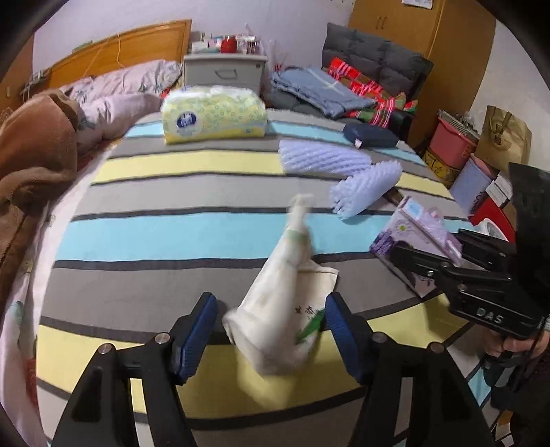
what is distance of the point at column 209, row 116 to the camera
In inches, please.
8.3 in
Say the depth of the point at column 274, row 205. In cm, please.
18.3 cm
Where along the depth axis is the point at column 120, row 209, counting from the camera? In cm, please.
15.1 cm
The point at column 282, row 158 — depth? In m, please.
0.210 m
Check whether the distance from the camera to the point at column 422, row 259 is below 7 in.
Yep
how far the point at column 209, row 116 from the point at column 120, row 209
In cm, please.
14.6 cm
